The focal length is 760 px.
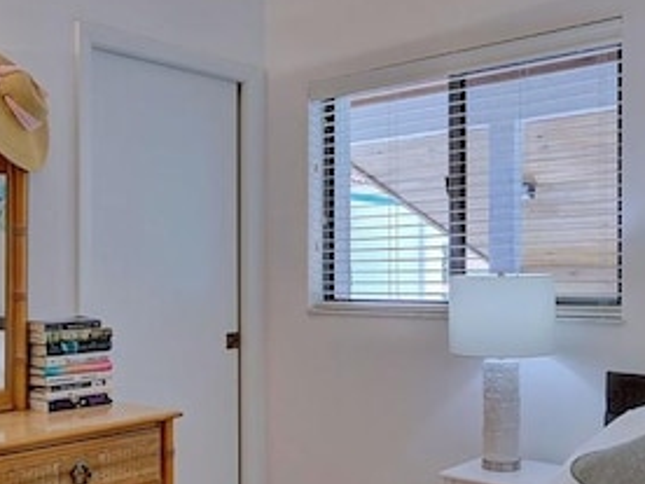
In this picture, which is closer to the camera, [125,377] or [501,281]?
[501,281]

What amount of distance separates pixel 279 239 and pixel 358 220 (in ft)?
1.33

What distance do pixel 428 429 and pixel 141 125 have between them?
5.41 feet

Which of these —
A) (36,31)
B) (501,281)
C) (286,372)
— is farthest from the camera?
(286,372)

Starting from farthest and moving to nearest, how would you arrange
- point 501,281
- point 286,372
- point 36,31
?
point 286,372
point 36,31
point 501,281

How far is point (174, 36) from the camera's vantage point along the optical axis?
3169 millimetres

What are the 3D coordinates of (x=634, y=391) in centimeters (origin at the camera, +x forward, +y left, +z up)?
(226, -95, -46)

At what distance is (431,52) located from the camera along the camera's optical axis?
2925mm

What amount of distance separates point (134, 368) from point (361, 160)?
4.13ft

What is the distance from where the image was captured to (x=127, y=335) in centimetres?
302

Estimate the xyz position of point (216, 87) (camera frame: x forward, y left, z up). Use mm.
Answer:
(3372, 460, 668)

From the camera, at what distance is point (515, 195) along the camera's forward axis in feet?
8.93

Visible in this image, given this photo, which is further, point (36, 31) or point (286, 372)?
point (286, 372)

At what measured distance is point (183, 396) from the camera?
3.18 m

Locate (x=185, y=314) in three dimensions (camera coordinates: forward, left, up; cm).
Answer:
(321, 57, -31)

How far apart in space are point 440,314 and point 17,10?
6.06ft

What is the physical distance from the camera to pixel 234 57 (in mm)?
3390

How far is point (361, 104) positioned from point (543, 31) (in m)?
0.85

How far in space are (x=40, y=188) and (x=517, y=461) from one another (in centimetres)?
189

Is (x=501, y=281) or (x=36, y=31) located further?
(x=36, y=31)

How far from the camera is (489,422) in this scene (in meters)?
2.43

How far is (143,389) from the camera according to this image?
3058 millimetres

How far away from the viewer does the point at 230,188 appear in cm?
341
